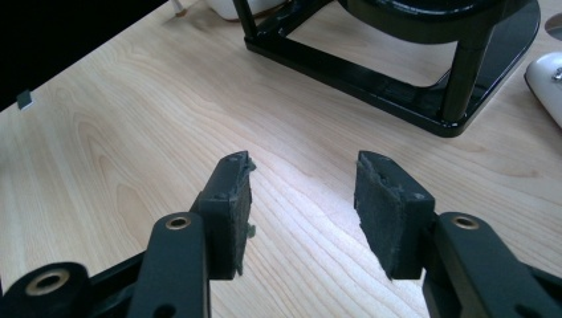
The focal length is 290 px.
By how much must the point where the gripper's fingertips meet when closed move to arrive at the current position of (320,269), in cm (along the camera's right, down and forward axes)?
(1.8, 6.8, 8.0)

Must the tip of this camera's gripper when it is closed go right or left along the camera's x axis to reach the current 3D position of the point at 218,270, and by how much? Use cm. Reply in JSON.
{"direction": "left", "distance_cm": 2.5}

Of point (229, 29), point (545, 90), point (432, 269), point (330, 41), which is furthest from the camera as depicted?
point (229, 29)

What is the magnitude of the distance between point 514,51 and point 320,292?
0.250 m

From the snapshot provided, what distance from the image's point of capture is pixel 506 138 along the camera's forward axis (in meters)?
0.210

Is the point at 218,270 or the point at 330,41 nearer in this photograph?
the point at 218,270

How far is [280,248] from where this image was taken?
0.208m

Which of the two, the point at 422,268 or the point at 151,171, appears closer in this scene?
the point at 422,268

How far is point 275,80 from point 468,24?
19.8 centimetres

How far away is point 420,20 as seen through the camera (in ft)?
0.510

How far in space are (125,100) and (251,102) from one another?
7.30 inches

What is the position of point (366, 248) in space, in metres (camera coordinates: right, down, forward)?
(0.058, 0.060, 0.193)

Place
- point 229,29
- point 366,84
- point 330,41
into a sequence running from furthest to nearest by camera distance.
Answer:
point 229,29 > point 330,41 > point 366,84

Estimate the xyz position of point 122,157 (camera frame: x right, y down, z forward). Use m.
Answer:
(-0.171, -0.002, 0.311)

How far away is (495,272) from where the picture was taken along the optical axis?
0.177 feet

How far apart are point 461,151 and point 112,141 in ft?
1.153

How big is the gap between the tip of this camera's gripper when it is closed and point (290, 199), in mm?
119

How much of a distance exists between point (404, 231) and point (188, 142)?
0.259 metres

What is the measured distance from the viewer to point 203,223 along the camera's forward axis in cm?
7.0

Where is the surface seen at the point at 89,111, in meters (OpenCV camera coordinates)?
(-0.254, -0.062, 0.381)

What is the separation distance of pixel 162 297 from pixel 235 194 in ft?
0.102

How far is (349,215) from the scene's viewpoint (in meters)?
0.209

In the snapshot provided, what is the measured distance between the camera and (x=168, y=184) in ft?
0.889

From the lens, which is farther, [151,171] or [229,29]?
[229,29]

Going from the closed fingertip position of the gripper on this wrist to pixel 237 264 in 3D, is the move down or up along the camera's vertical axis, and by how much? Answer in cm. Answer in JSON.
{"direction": "down", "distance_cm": 2.3}

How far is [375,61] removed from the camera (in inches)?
11.46

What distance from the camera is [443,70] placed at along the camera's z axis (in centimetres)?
26.1
